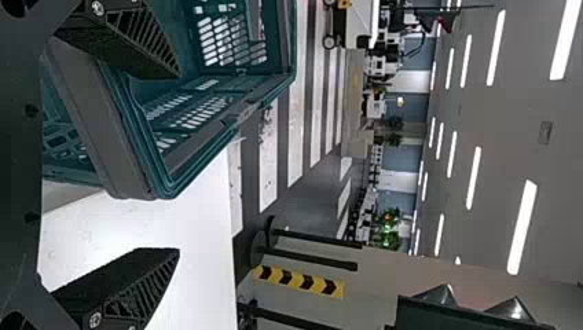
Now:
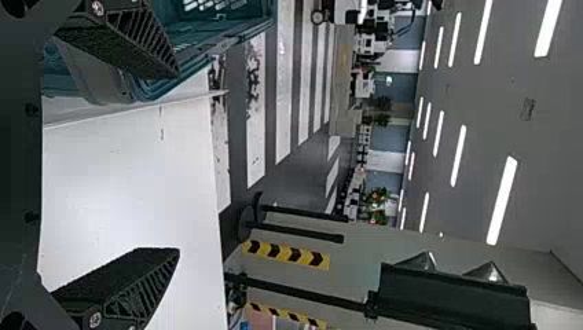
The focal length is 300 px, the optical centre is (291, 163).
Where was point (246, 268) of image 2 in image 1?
[257, 296]
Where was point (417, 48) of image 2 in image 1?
[428, 69]
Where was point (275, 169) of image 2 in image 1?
[287, 192]
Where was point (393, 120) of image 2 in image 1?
[406, 139]
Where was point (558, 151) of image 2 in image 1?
[582, 177]
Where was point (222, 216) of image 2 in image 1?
[235, 241]
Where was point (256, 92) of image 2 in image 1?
[269, 117]
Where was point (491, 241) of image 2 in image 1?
[512, 269]
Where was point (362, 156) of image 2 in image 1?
[374, 175]
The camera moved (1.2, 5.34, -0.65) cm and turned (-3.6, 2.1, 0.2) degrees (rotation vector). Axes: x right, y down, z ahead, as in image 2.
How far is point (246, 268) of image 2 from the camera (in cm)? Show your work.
Match in image 1: (257, 296)
Lens distortion: small
Without the rotation = (257, 296) rotated by (3.6, -2.1, -0.2) degrees = (247, 275)
Disparity in y = 275 - 268 = 7 px, too small to triangulate
Depth by eye ≈ 274.1 cm
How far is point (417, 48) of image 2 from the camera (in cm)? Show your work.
Match in image 1: (428, 69)
Lens distortion: small
Without the rotation = (428, 69) rotated by (3.6, -2.1, -0.2) degrees = (417, 49)
Disparity in y = 49 - 48 = 1 px, too small to triangulate
Depth by eye ≈ 1217.1 cm
